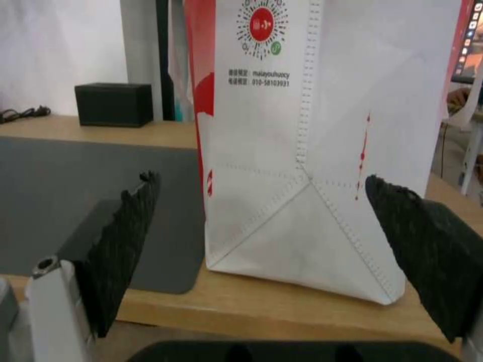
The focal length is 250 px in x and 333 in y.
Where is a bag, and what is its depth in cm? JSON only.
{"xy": [317, 93], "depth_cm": 20.6}
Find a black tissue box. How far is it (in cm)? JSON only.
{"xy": [114, 104], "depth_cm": 76.3}
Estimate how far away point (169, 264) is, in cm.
28.6
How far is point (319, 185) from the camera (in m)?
0.221
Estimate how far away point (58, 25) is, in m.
0.836
